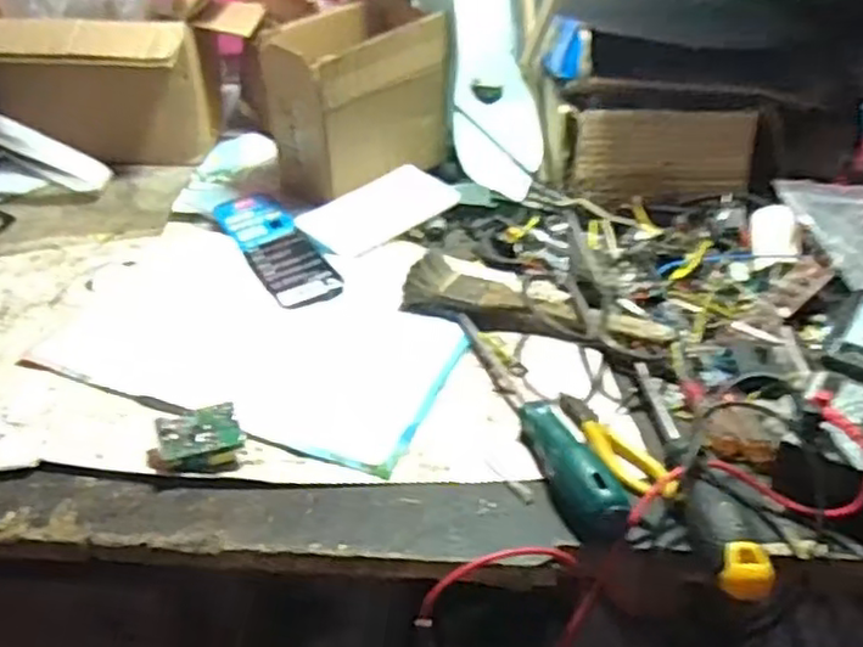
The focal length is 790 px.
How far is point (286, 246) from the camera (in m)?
0.672
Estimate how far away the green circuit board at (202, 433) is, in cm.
47.4
